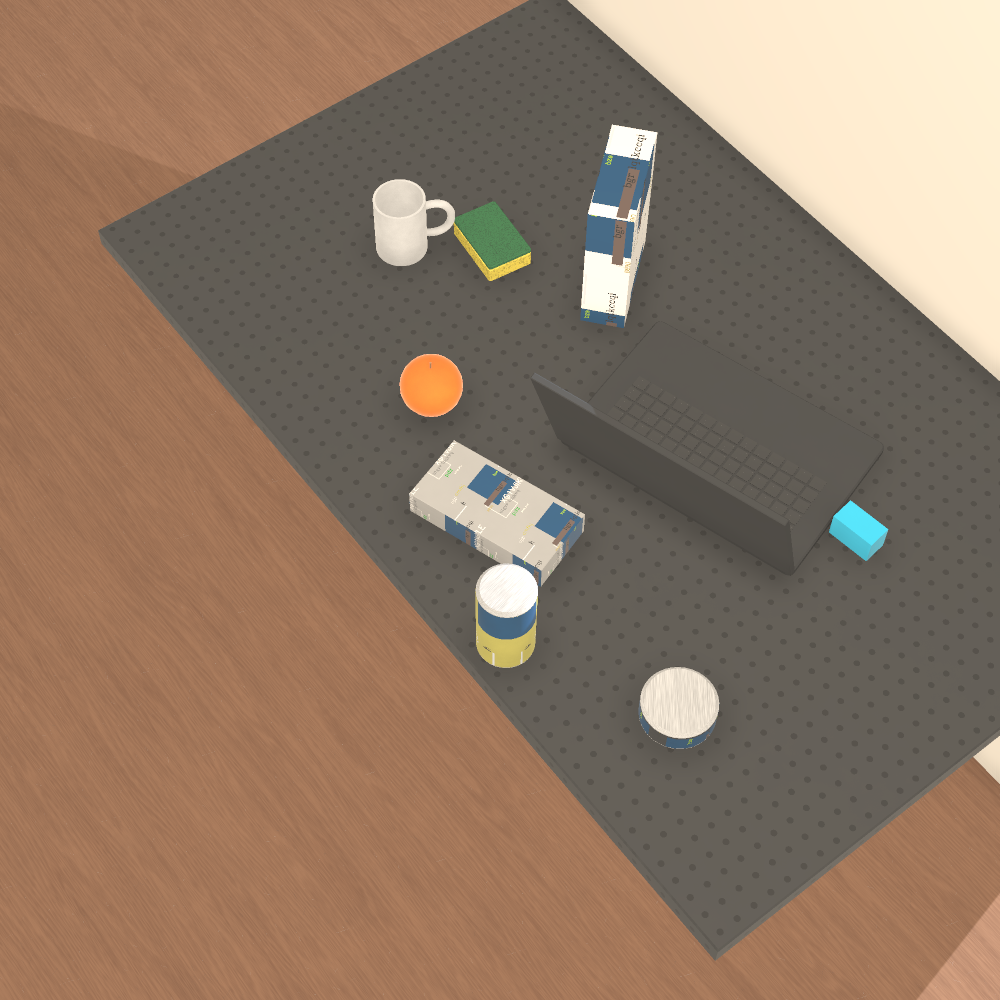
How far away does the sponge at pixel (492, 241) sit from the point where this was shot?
7.7 feet.

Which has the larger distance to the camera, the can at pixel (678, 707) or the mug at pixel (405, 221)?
The mug.

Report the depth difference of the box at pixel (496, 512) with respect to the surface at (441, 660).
-2.6 feet.

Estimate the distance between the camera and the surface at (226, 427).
10.3 feet.

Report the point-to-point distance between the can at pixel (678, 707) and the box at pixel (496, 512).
1.0 feet.

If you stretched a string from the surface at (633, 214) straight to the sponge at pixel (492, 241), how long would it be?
0.8 feet.

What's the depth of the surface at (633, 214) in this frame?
7.0 feet.

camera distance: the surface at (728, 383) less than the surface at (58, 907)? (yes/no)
Yes.

